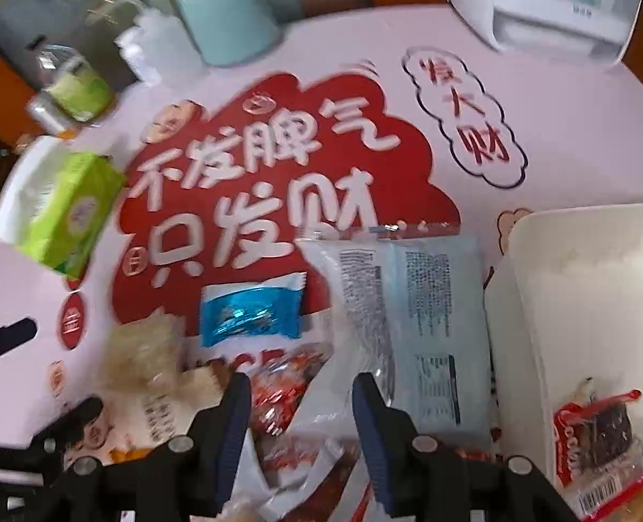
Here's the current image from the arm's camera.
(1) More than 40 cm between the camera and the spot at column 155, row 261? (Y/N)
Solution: N
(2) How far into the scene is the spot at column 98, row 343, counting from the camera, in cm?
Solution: 25.8 cm
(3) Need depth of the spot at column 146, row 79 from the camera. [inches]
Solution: 15.5 in
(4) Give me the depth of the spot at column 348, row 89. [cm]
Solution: 32.0 cm
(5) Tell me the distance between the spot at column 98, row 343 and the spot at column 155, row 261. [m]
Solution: 0.101 m
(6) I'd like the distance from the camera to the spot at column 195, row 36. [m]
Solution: 0.336 m
